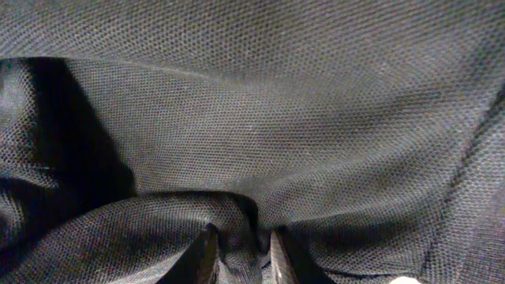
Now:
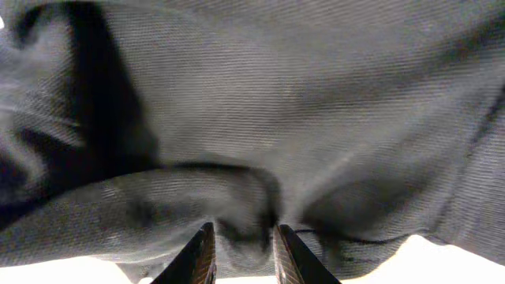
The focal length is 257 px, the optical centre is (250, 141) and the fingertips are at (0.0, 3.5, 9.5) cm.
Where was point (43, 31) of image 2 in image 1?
[5, 81]
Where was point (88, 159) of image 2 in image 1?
[63, 199]
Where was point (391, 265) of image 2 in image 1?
out of view
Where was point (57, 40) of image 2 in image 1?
[19, 88]
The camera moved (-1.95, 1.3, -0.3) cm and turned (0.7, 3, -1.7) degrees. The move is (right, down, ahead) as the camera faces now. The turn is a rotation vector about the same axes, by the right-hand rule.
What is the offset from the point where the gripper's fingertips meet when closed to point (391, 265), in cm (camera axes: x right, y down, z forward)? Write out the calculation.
Same point in image 1: out of view, so can't triangulate
Depth: about 10.7 cm
Right of the camera = (x - centre x) * depth / focal length = (391 - 250) * 10.7 / 257 = 5.9 cm
Down from the camera = (y - centre y) * depth / focal length = (265 - 141) * 10.7 / 257 = 5.2 cm
From the fingertips = (right, down, depth) - fingertips = (5.9, 5.2, 10.7) - (0.0, 3.5, 9.5) = (5.9, 1.7, 1.2) cm
Between the fingers? no
